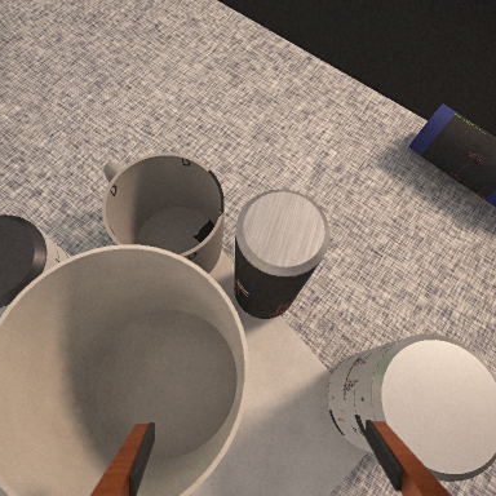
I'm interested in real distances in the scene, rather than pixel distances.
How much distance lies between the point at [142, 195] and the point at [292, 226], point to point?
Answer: 16.0 cm
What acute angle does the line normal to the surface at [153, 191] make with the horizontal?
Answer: 3 degrees
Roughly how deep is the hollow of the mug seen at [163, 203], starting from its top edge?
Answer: 7.7 cm
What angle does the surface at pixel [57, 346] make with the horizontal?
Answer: 89 degrees
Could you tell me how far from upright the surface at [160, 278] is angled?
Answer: 1 degree
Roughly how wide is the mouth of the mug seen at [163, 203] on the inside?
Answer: 8.1 cm
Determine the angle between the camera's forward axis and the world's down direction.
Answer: 21 degrees
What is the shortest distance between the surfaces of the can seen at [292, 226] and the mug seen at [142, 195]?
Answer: 1.8 cm
